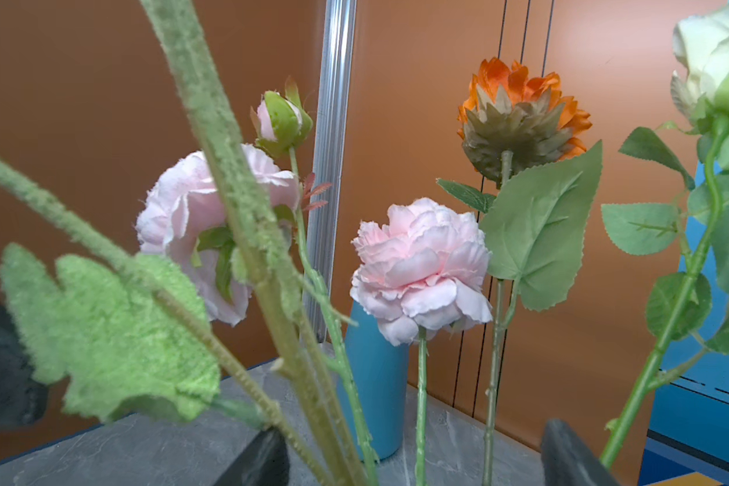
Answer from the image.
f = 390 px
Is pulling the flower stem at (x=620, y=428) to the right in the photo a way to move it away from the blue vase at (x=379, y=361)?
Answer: yes
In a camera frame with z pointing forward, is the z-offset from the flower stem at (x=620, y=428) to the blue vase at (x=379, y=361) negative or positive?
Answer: positive
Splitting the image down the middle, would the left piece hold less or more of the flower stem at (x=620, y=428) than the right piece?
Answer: less
